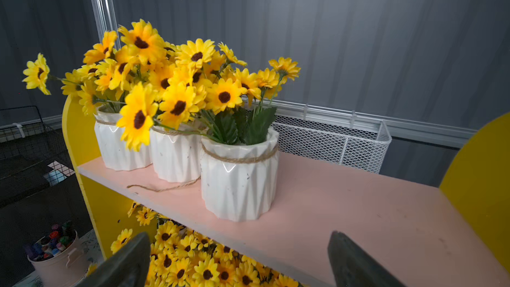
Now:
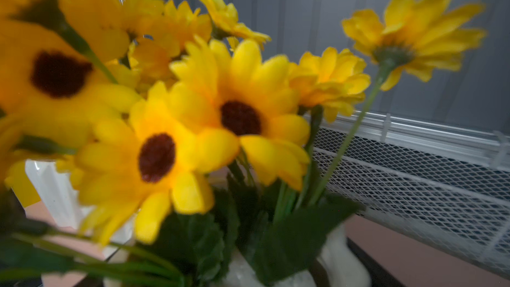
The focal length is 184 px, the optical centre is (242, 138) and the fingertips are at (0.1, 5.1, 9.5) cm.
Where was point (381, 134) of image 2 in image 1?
[303, 115]
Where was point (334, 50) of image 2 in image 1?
[268, 69]
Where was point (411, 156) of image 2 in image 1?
[317, 124]
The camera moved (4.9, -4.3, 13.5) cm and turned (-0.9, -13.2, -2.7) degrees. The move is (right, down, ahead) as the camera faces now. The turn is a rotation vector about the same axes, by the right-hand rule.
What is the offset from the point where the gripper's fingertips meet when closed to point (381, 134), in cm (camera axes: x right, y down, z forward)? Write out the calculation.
Same point in image 1: (303, 115)
Lens distortion: small
Without the rotation = (303, 115) rotated by (0.9, 13.2, 2.7) degrees = (356, 114)
Shift in x = 356 − 381 = -25 px
Pixels from centre = 356 − 242 = 114 px
Depth = (focal length × move right − pixels from centre × move ahead) / shift = (184 × 4.9 − 114 × 13.5) / (-25) = (901.6 − 1539) / (-25) = -637.4 / (-25) = 25.5 cm
Right of the camera = (x − centre x) × depth / focal length = (381 − 242) × 25.5 / 184 = 19.3 cm
Down from the camera = (y − centre y) × depth / focal length = (134 − 138) × 25.5 / 184 = -0.6 cm
From the fingertips = (right, down, depth) − fingertips = (19.3, -0.6, 25.5) − (0.1, 5.1, 9.5) = (19.2, -5.7, 16.0) cm
Between the fingers? no
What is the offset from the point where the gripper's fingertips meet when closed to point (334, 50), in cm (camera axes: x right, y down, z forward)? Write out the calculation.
Same point in image 1: (268, 69)
Lens distortion: small, but non-square pixels can throw off triangulation
Depth ≈ 9.7 cm
Right of the camera ≈ 4.9 cm
Down from the camera ≈ -4.3 cm
From the fingertips = (right, down, depth) − fingertips = (4.9, -4.3, 9.7) − (0.1, 5.1, 9.5) = (4.8, -9.4, 0.2) cm
Between the fingers? no
